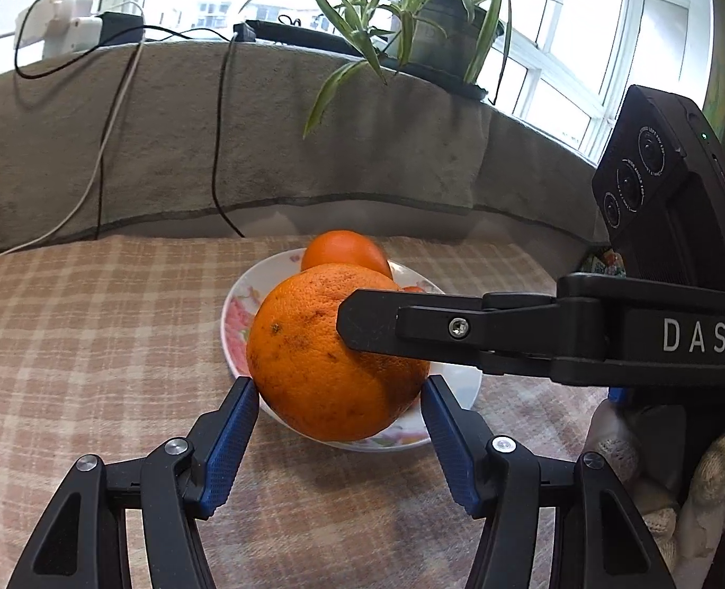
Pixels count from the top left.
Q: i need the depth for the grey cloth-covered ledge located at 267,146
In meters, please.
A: 0.29 meters
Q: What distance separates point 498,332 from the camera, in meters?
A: 0.07 meters
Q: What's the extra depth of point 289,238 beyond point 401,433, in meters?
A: 0.17 meters
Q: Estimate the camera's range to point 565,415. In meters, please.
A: 0.23 meters
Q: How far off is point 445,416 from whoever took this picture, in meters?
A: 0.09 meters
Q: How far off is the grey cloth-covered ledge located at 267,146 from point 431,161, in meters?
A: 0.18 meters
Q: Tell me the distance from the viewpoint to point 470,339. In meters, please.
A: 0.08 meters
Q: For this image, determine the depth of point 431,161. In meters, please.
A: 0.35 meters
